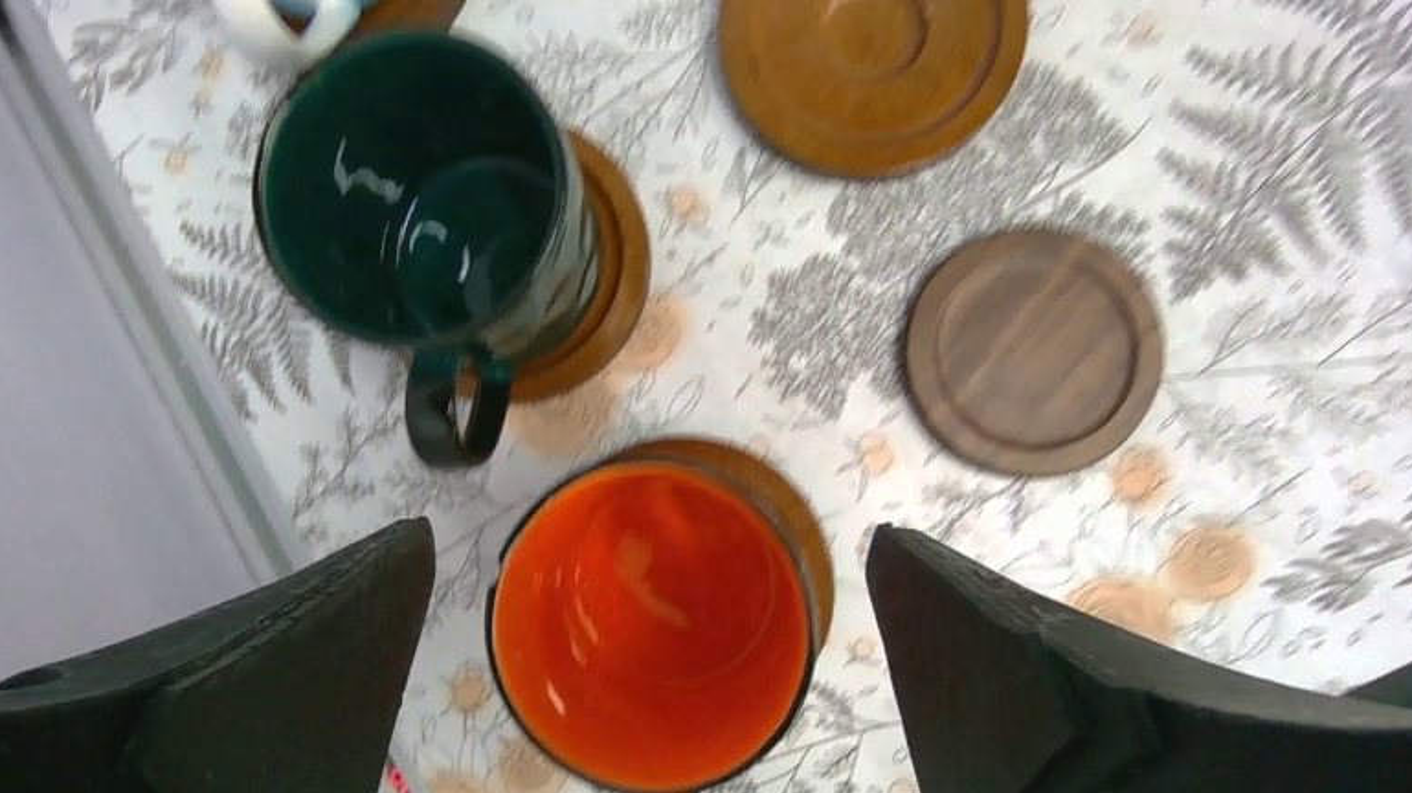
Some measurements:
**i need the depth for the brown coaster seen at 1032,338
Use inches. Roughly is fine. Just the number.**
11

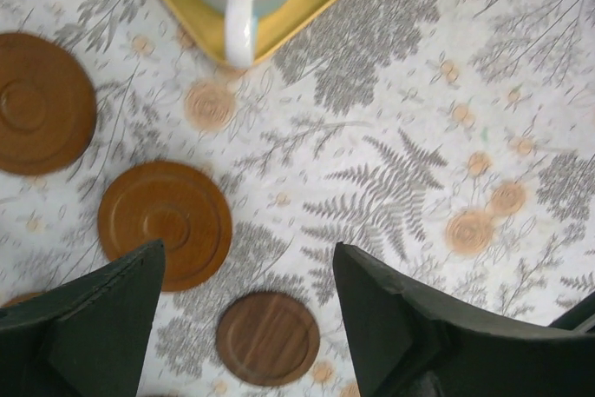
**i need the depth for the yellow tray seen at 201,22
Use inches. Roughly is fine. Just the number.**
11

